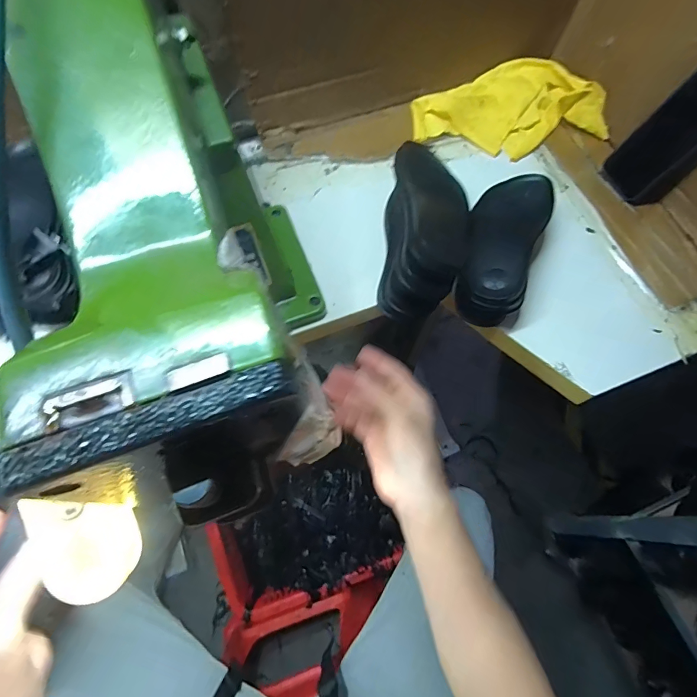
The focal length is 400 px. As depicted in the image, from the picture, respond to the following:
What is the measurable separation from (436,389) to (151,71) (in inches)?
47.49

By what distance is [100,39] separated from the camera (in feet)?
0.533

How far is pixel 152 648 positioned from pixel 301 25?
0.845 metres

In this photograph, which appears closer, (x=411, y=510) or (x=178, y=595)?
(x=411, y=510)

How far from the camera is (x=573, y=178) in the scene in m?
0.618

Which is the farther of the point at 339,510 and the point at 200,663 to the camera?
the point at 339,510

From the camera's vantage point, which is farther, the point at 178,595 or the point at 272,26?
the point at 178,595

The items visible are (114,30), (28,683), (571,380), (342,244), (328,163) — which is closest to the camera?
(114,30)

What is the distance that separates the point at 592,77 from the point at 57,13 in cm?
76.5

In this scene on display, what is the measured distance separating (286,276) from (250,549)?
0.772 m

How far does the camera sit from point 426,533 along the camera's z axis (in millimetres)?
325

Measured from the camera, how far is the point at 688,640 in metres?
0.659

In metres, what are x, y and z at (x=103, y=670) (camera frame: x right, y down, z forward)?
(-0.309, 0.406, 0.505)

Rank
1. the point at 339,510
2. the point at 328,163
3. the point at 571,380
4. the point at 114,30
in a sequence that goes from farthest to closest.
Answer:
1. the point at 339,510
2. the point at 328,163
3. the point at 571,380
4. the point at 114,30

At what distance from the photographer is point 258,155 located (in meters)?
0.608

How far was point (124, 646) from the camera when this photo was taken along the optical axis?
0.523 metres

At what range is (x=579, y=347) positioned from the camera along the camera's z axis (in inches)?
20.04

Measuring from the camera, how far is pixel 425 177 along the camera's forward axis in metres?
0.490

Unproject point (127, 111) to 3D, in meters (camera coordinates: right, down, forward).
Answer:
(-0.088, -0.094, 0.160)

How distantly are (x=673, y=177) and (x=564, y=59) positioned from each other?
0.294 m

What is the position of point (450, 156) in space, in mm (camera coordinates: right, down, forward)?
(160, -301, 628)

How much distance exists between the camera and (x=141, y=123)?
161 millimetres

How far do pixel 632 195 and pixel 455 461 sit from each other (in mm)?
863
